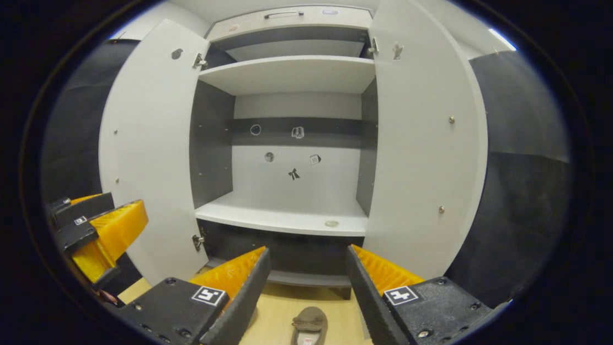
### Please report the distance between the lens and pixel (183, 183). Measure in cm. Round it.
38 centimetres

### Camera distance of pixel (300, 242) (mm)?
604 millimetres

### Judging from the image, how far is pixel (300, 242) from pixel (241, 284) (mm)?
562 millimetres

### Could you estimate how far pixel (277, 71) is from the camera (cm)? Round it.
41 centimetres

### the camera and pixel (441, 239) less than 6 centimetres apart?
Nope

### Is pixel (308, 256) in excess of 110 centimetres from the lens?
Nope

